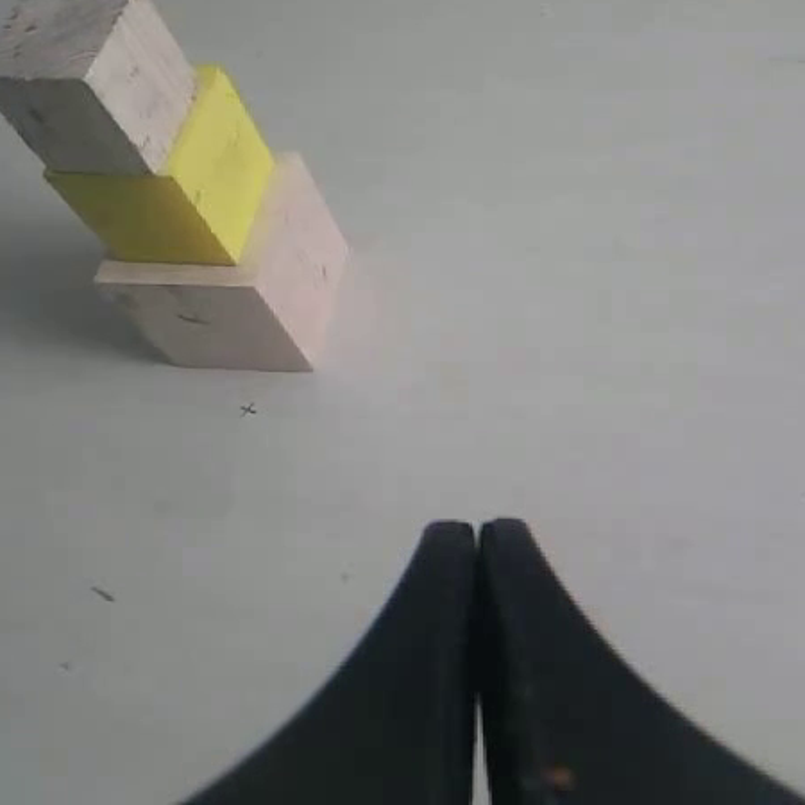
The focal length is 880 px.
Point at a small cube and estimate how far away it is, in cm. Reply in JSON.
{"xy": [256, 313], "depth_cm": 40.2}
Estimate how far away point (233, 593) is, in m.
0.399
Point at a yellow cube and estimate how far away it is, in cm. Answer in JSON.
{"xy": [192, 213], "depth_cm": 35.7}
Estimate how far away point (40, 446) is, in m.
0.465
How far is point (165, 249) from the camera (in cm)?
38.6
